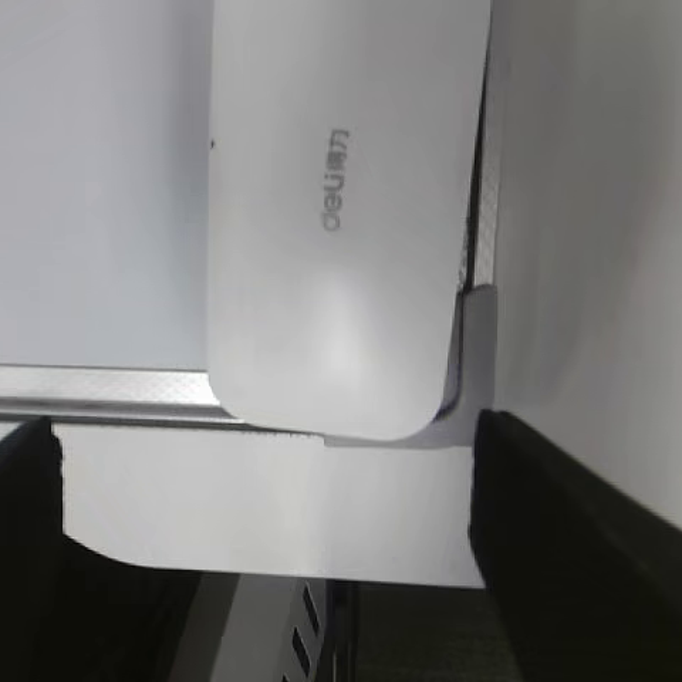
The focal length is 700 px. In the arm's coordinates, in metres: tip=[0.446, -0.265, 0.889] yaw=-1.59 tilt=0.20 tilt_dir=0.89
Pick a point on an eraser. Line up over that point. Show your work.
Eraser: at (338, 215)
Where the gripper would land: (297, 340)
Error right in the picture ≈ 0.009 m
Error up in the picture ≈ 0.032 m
Picture right, in the arm's axes = (cos(yaw), sin(yaw)) = (cos(-1.59), sin(-1.59)) = (-0.019, -1.000)
Picture up, in the arm's axes = (-sin(yaw), cos(yaw)) = (1.000, -0.019)
Move = error right × picture right + error up × picture up = 0.009 × (-0.019, -1.000) + 0.032 × (1.000, -0.019) = (0.032, -0.010) m
Goal = tip + move = (0.446, -0.265) + (0.032, -0.010) = (0.478, -0.275) m
Distance to move = √(0.032² + (-0.010)²) = 0.034 m
Lined up before the move (within 0.02 m)? 0.034 ≥ 0.02, so no
